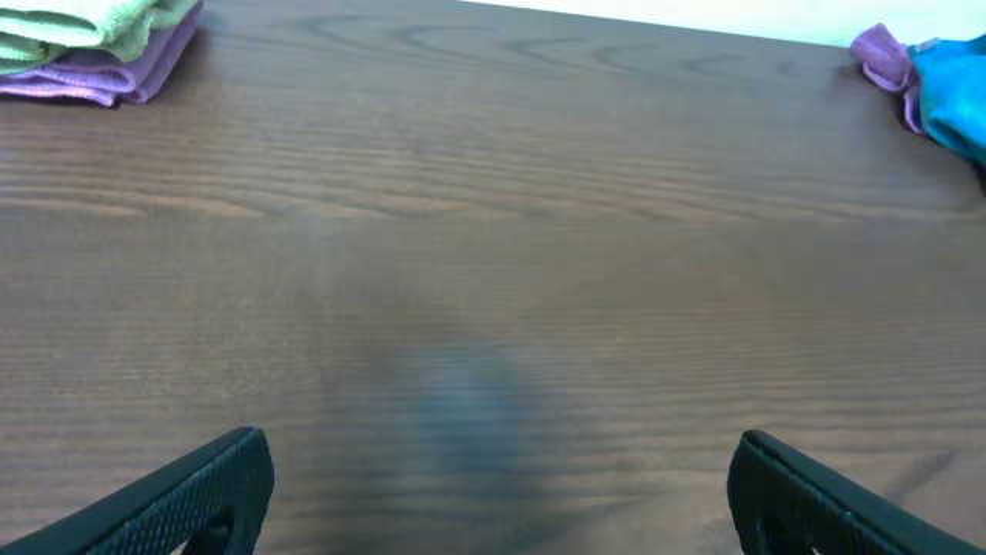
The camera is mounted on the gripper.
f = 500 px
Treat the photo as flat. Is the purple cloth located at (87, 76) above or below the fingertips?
above
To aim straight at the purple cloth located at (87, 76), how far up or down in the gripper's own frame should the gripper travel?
50 mm up
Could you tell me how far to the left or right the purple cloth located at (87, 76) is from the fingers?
256 mm to the left
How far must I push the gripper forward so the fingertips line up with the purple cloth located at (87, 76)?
261 mm
